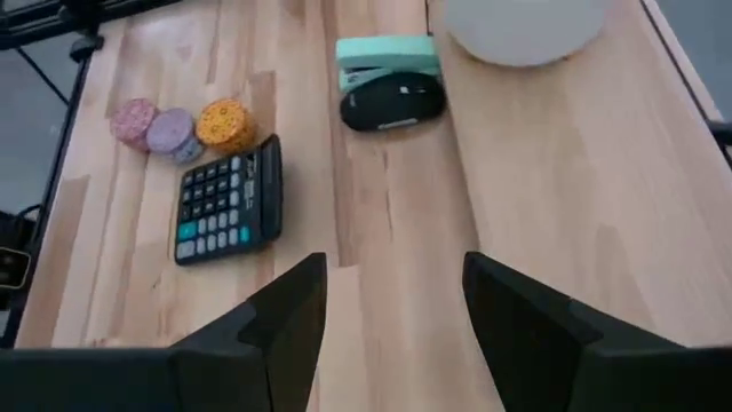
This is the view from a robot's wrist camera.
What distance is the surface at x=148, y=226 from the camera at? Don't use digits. Seventeen inches.
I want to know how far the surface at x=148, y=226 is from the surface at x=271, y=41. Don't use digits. Twelve inches.
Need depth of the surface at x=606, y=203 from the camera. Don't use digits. Twelve inches.
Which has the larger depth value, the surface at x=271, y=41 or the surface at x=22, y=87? The surface at x=22, y=87.
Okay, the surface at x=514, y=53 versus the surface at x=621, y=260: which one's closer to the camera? The surface at x=621, y=260.
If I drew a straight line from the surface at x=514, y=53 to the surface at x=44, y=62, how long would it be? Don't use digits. Twenty-nine inches.
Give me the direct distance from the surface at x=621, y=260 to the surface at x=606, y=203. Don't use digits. Two inches.
